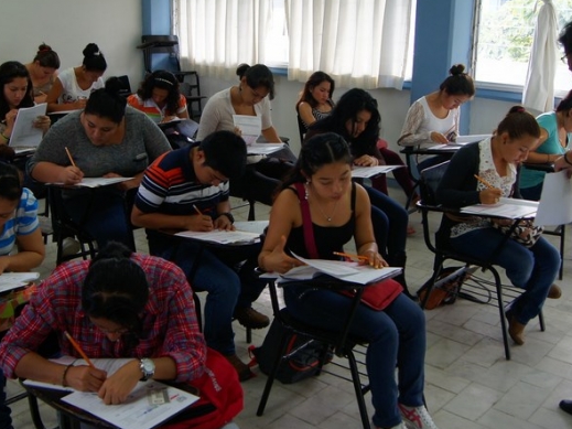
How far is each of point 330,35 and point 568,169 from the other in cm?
456

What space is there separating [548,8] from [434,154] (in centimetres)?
178

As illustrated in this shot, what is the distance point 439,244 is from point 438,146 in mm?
1500

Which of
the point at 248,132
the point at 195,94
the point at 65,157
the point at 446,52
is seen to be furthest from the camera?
the point at 195,94

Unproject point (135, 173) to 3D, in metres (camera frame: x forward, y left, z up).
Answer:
(4.01, 0.84, 0.23)

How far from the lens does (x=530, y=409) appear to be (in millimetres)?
3274

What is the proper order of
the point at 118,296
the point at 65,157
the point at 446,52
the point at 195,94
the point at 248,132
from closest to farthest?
1. the point at 118,296
2. the point at 65,157
3. the point at 248,132
4. the point at 446,52
5. the point at 195,94

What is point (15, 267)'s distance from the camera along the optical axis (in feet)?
9.18

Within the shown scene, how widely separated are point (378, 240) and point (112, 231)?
4.49 feet

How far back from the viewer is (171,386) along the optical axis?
2051 millimetres

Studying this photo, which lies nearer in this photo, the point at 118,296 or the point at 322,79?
the point at 118,296

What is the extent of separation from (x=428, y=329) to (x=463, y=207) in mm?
743

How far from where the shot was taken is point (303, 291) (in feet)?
9.49

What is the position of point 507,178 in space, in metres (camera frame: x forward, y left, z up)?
(3.84, -1.15, 0.19)

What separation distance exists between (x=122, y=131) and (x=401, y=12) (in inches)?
144

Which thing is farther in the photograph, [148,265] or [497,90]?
[497,90]

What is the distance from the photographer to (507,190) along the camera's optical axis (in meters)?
3.87

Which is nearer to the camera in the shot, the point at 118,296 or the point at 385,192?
the point at 118,296

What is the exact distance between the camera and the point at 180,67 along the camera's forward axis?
845 cm

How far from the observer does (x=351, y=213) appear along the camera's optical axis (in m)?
3.03

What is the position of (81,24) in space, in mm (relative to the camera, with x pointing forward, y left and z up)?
(7508, 2145, 1983)

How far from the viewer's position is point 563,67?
616 centimetres

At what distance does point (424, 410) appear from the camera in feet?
9.88
